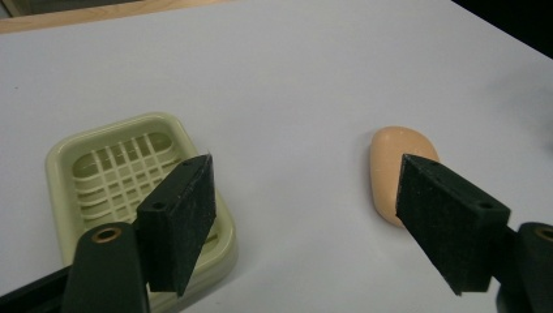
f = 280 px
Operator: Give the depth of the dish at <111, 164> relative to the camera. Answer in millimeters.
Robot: 196 millimetres
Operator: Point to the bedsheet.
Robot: I can't spot any bedsheet.
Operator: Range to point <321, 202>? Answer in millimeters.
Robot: 213 millimetres
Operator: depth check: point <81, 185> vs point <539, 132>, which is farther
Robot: point <539, 132>
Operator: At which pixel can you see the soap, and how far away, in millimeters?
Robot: <394, 162>, 216 millimetres
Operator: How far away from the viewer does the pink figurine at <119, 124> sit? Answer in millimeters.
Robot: There isn't a pink figurine in this view.
